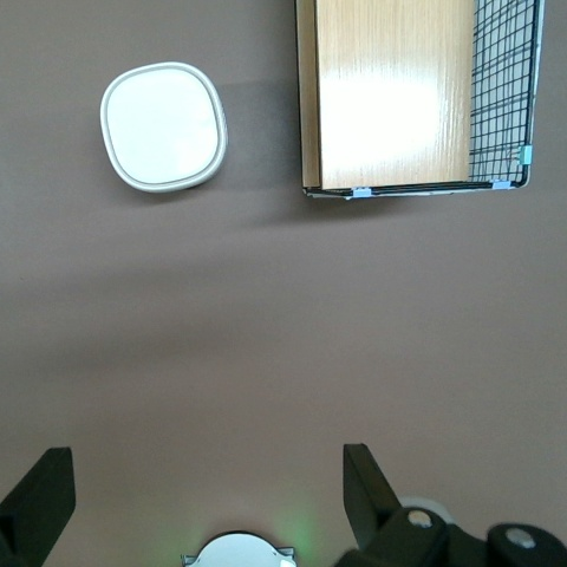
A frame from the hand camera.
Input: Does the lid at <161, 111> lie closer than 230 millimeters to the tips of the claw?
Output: no
